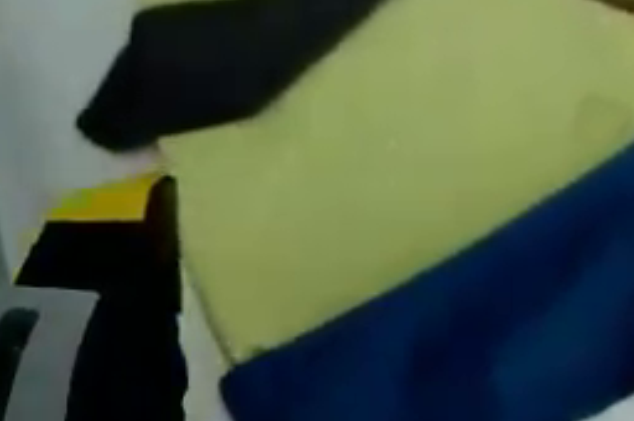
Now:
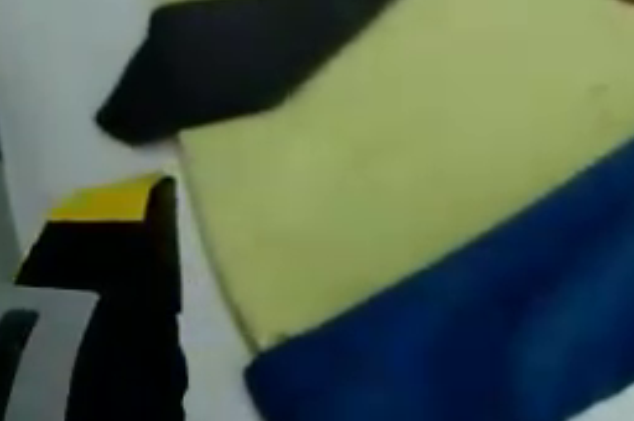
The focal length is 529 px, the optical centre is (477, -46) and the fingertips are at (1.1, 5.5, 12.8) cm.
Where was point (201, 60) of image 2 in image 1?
[181, 66]
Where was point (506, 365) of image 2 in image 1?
[488, 381]
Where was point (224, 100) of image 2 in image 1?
[204, 107]
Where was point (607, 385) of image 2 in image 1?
[590, 403]
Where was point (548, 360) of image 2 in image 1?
[530, 377]
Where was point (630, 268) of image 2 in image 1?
[618, 283]
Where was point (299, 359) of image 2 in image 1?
[275, 372]
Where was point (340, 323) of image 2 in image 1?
[318, 336]
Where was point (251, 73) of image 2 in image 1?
[231, 79]
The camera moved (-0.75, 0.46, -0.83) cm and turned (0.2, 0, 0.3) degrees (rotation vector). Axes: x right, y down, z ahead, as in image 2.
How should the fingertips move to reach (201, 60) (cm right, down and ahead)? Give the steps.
Same point in image 1: (181, 66)
Lens distortion: too large to triangulate
Depth ≈ 28.6 cm
Right of the camera ≈ -16.8 cm
Down from the camera ≈ 6.5 cm
Offset = (right, down, depth) - fingertips = (-16.8, 6.5, 28.6) - (1.1, 5.5, 12.8) = (-17.9, 1.0, 15.8) cm
Between the fingers? no
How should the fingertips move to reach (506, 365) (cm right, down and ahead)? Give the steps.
Same point in image 1: (488, 381)
Lens distortion: too large to triangulate
Depth ≈ 17.5 cm
Right of the camera ≈ 1.2 cm
Down from the camera ≈ 17.6 cm
Offset = (right, down, depth) - fingertips = (1.2, 17.6, 17.5) - (1.1, 5.5, 12.8) = (0.1, 12.1, 4.7) cm
Between the fingers? no
